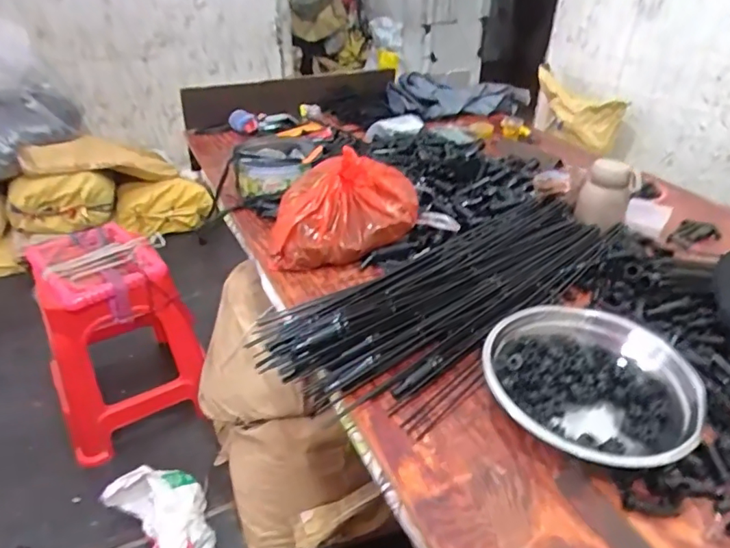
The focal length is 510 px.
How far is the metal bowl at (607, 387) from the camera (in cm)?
57.0
